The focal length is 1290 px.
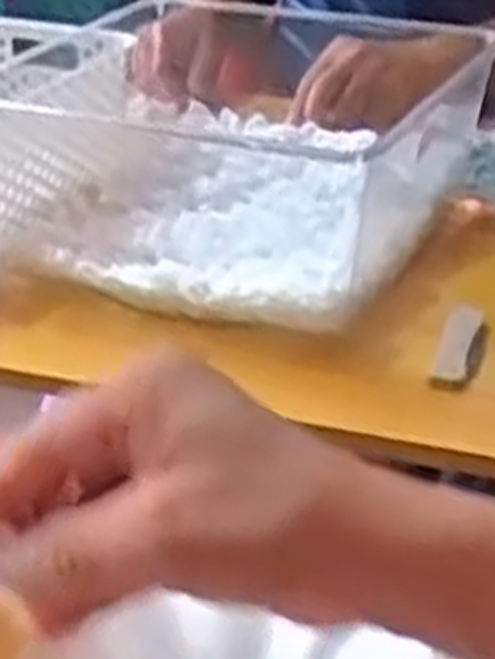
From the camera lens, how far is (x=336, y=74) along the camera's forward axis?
1128 millimetres

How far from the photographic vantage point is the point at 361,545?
0.36 metres

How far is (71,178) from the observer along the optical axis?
1003mm

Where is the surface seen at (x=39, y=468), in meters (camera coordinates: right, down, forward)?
(-0.065, 0.043, 0.399)

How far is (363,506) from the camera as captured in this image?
36.4cm

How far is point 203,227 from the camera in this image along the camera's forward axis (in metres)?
0.97

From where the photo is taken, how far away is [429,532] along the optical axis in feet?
1.20

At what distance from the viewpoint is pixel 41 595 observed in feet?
1.27

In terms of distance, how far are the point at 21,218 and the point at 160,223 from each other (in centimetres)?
10.4

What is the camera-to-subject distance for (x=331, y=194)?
3.113 ft

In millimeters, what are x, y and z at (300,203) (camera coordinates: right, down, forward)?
(39, -93, 969)

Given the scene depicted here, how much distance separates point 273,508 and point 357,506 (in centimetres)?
2.4

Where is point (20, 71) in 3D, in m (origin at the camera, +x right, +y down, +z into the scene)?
(-0.200, -0.227, 1.135)

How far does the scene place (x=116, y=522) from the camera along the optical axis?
36.8cm
